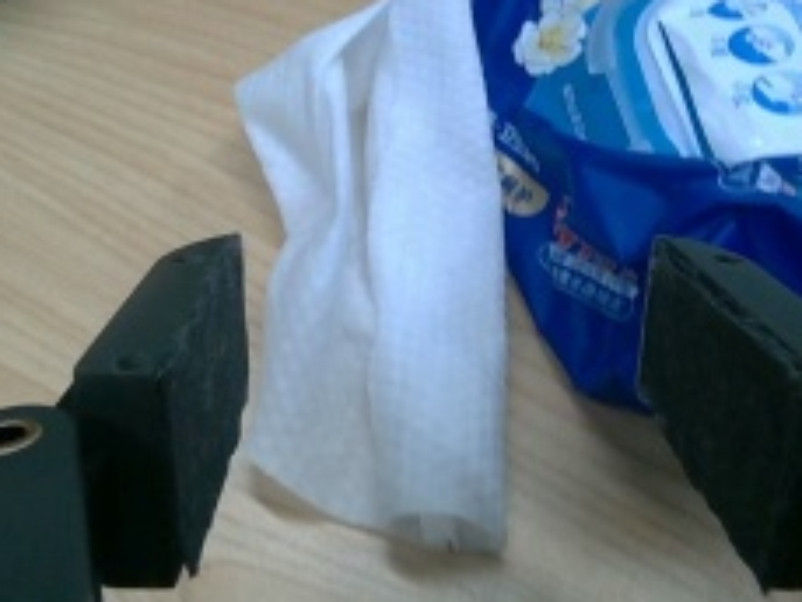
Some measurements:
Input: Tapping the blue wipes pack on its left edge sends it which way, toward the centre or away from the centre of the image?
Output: away from the centre
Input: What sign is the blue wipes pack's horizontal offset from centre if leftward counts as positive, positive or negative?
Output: negative
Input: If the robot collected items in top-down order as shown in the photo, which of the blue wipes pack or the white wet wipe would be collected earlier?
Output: the blue wipes pack
